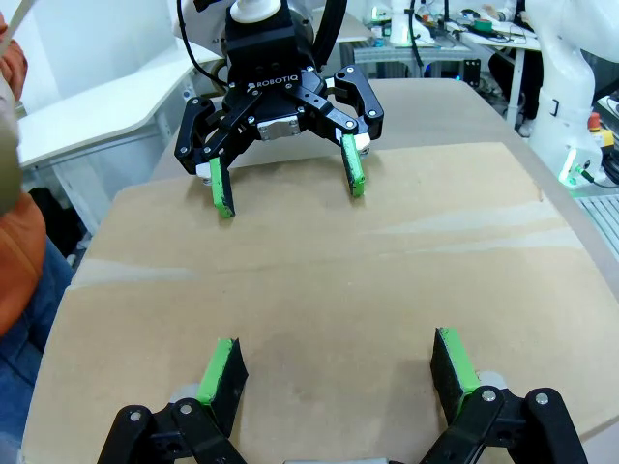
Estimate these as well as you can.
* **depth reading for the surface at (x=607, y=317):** 14.3 cm
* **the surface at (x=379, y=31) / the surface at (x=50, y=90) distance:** 165.0 cm
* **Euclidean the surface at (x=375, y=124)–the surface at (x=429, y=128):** 32.1 cm
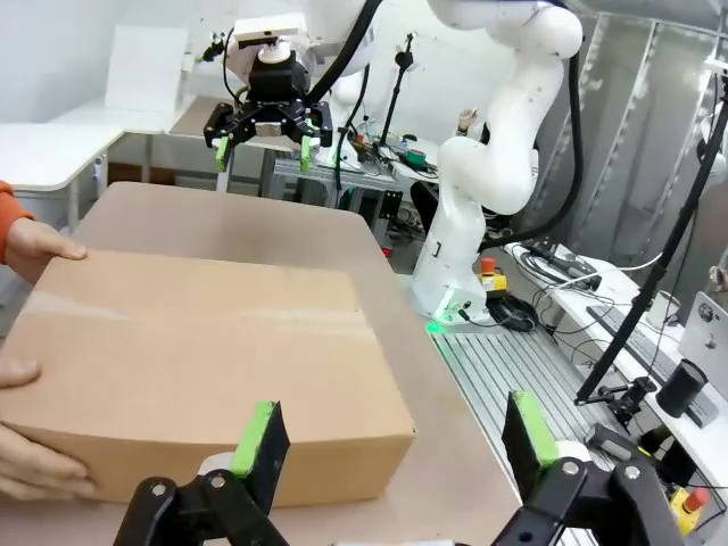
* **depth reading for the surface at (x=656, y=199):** 231.2 cm
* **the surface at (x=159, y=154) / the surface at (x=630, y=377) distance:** 293.5 cm
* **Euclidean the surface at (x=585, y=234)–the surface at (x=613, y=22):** 182.8 cm
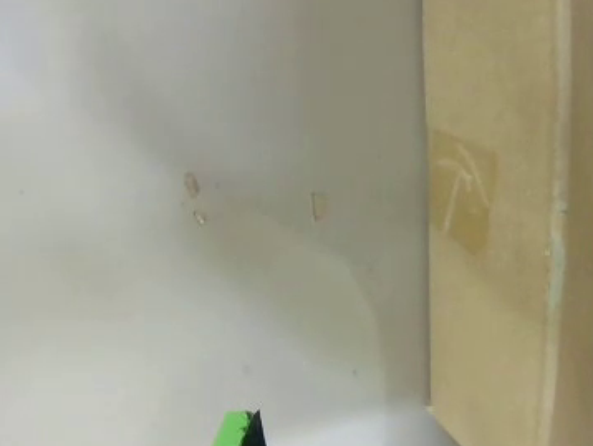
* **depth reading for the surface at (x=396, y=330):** 30.1 cm
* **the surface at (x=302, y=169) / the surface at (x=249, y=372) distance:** 10.0 cm
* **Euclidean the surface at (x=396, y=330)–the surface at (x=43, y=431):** 18.4 cm
